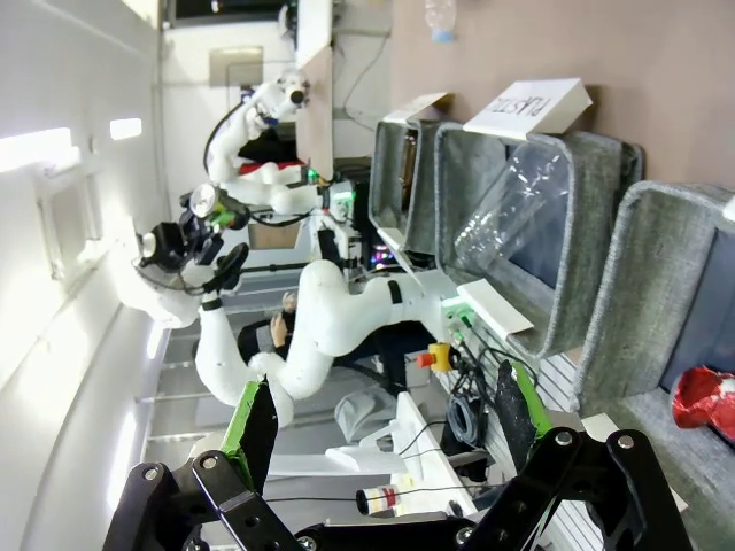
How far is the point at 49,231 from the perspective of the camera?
205.5 cm

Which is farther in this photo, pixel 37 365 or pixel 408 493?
pixel 37 365

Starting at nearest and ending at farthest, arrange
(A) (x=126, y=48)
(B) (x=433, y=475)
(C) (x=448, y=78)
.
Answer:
(C) (x=448, y=78), (B) (x=433, y=475), (A) (x=126, y=48)

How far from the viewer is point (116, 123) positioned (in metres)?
3.215

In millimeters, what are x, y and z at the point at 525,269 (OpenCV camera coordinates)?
(214, -19, 543)

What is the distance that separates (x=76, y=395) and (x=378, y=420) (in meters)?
2.063

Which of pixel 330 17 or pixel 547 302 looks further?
pixel 330 17

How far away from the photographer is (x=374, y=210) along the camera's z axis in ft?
3.009

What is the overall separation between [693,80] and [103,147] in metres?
3.833

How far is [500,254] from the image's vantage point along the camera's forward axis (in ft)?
1.931

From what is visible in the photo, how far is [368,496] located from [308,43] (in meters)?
2.171

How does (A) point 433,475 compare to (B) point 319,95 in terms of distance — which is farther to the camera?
(B) point 319,95

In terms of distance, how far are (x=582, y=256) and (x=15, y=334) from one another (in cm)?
237.3

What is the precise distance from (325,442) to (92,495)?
186.7 cm

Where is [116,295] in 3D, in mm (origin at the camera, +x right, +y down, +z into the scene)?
(-2139, 105, 3140)

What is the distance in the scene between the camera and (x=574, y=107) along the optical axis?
0.362 metres

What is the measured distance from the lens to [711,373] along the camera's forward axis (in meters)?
0.254

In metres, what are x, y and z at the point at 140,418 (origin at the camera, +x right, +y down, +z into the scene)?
(-1.993, 1.189, 3.187)

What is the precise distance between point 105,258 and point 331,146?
2.348 meters

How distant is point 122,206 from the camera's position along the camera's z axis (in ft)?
11.208

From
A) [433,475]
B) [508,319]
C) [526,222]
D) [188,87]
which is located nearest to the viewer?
[508,319]

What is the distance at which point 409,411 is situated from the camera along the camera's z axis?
3.839ft

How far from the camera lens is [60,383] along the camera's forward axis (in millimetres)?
1992
